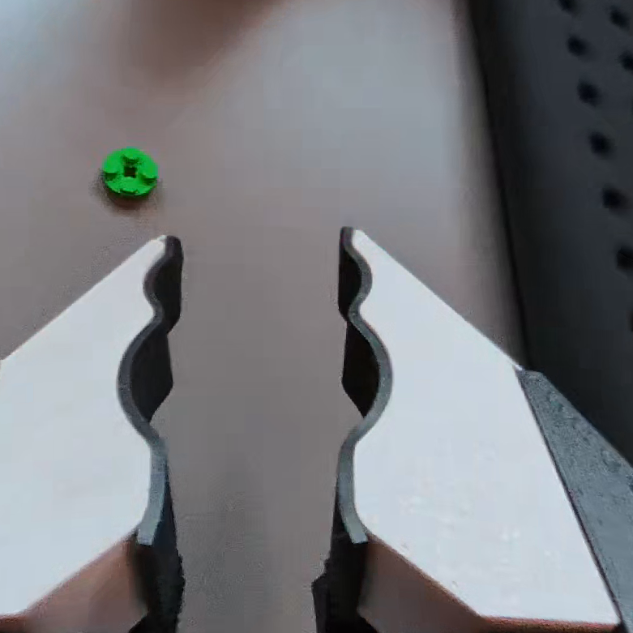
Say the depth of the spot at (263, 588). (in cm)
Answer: 16.2 centimetres
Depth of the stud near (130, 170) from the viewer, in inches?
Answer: 7.4 inches
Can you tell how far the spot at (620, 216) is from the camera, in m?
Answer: 0.216 metres
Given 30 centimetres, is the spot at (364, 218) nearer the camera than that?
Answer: yes
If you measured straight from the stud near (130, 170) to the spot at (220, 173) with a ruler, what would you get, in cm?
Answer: 2.8 centimetres
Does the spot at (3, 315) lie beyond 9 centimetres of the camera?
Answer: yes
